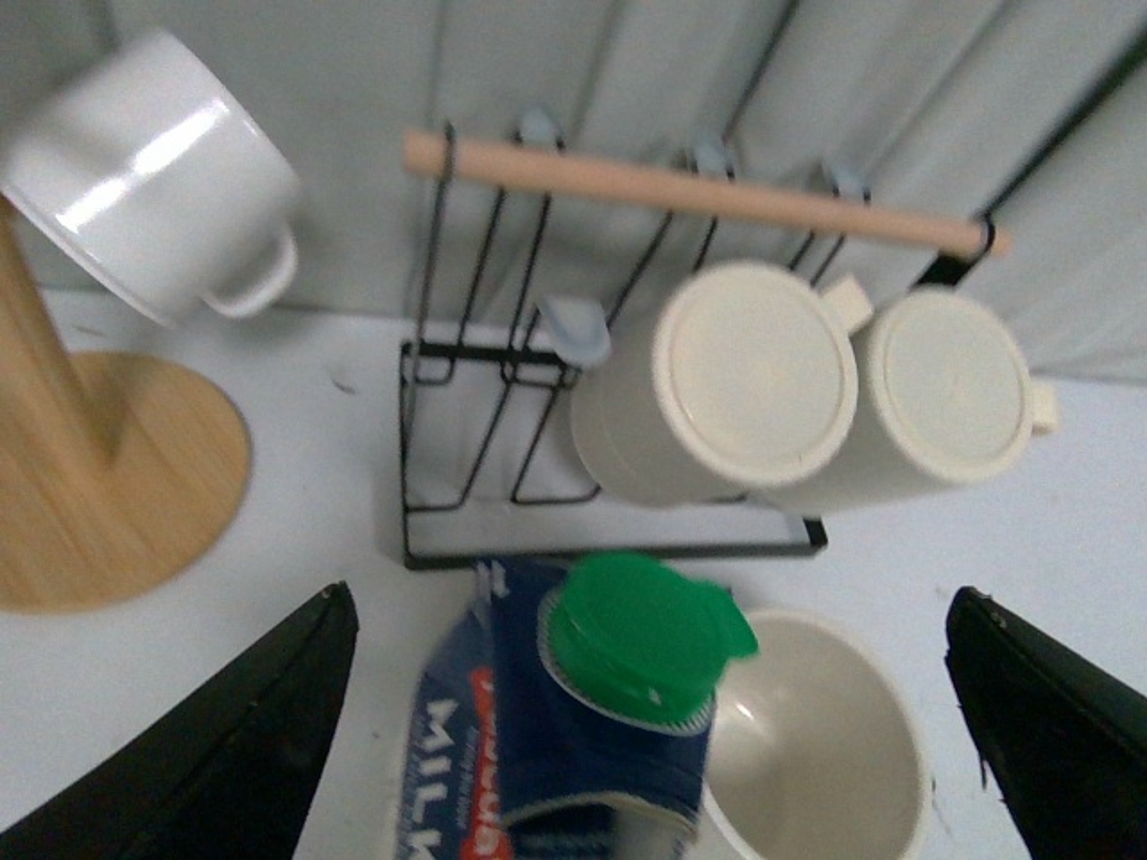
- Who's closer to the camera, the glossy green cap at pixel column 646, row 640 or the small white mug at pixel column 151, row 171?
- the glossy green cap
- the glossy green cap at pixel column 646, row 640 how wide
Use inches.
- about 1.2 in
